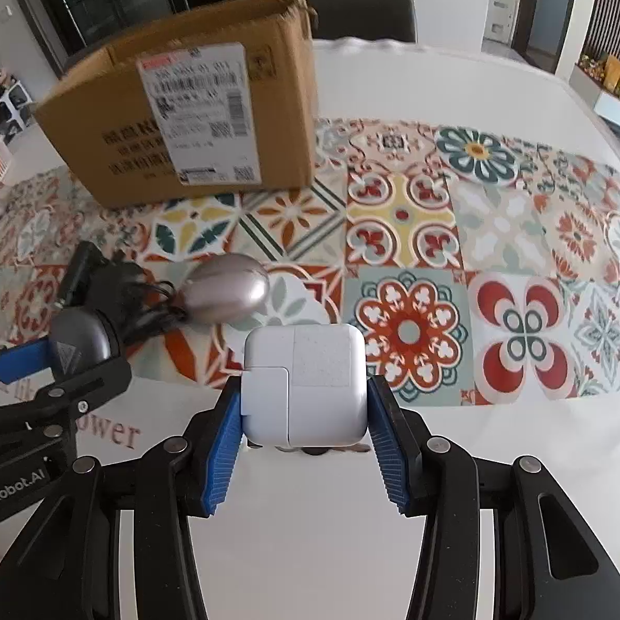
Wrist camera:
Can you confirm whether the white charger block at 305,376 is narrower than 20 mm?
No.
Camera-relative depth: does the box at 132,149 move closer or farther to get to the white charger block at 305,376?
Closer.
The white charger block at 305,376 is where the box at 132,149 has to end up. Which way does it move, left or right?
Right.
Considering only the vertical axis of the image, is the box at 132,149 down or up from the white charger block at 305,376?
Up.
